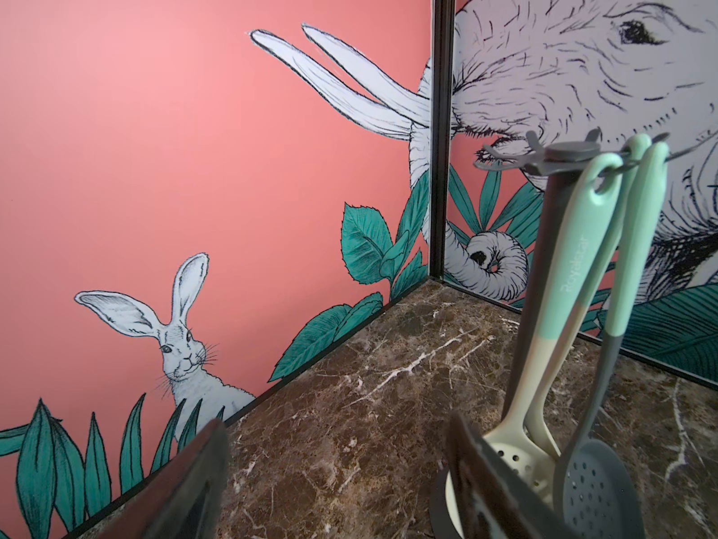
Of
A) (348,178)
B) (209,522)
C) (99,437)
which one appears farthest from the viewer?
(348,178)

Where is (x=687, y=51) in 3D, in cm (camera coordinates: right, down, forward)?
(45.9, -28.7, 45.9)

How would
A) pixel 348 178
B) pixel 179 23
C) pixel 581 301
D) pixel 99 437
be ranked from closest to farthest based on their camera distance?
pixel 581 301
pixel 179 23
pixel 99 437
pixel 348 178

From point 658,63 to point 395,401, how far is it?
631 millimetres

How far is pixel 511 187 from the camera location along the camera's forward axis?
696 mm

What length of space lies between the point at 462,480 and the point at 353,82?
61.4 centimetres

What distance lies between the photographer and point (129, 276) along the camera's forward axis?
385 mm

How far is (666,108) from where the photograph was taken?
1.623 ft

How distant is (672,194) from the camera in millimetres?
529

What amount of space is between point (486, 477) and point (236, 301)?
1.630 ft

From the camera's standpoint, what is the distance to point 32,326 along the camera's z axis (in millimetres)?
325

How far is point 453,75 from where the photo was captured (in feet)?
2.27

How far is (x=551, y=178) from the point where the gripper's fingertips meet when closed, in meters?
0.18

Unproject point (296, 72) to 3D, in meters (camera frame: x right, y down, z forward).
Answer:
(-0.105, -0.305, 0.483)

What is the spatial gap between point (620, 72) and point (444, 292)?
49.3cm

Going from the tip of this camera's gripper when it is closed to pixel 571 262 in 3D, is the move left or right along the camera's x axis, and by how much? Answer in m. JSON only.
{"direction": "right", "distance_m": 0.127}

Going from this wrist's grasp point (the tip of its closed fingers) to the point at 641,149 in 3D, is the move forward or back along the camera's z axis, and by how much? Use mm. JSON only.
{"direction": "forward", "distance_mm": 76}

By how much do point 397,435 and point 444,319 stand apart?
0.29 m

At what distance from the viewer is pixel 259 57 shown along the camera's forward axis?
43.5cm

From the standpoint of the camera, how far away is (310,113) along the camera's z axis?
51.8cm

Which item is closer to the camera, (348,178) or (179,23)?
(179,23)

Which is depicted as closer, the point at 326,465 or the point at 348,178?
the point at 326,465

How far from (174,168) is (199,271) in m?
0.14

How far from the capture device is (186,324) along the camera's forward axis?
0.46 metres

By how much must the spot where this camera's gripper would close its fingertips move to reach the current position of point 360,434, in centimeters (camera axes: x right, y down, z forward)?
(0.7, 19.7, 39.3)

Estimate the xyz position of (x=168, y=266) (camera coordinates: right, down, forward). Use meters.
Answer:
(-0.279, -0.004, 0.416)

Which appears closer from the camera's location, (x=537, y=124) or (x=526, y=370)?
(x=526, y=370)
